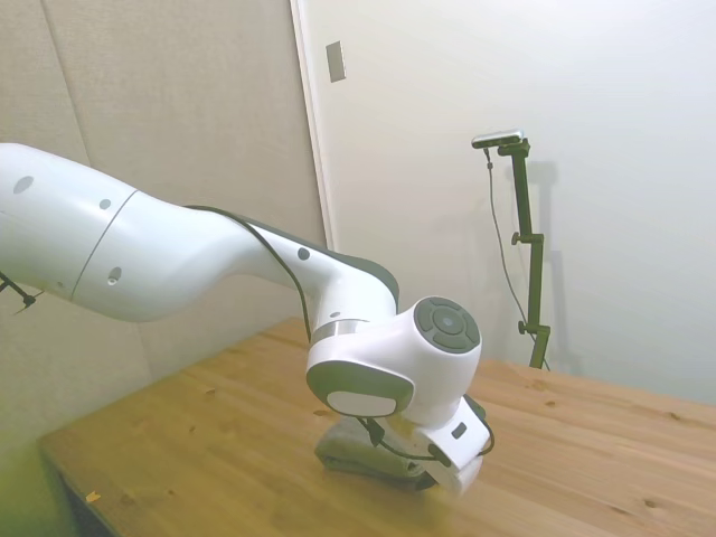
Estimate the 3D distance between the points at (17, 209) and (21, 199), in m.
0.008
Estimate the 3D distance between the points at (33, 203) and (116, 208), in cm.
5.3
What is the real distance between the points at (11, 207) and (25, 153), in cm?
4.8
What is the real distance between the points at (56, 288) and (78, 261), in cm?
3.6
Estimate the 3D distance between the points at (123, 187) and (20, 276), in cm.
10.1
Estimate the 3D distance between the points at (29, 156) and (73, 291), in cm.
10.7
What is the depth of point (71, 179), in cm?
33.6
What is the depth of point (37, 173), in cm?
32.6
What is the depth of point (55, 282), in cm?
33.8
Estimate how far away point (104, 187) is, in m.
0.349
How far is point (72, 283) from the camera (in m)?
0.338
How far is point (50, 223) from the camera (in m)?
0.321
